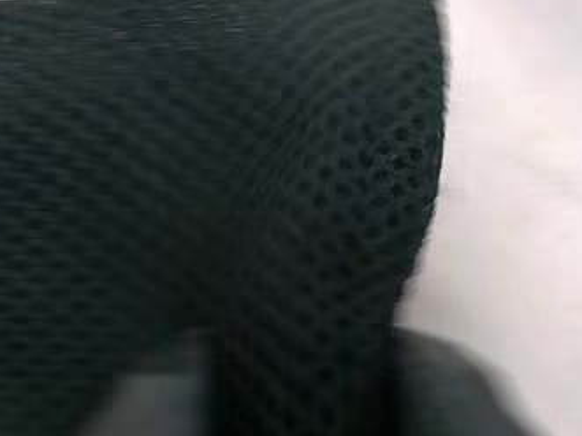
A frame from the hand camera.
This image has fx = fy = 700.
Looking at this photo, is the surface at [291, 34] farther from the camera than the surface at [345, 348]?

Yes

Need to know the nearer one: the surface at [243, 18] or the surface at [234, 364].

The surface at [234, 364]

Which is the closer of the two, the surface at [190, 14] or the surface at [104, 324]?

The surface at [104, 324]

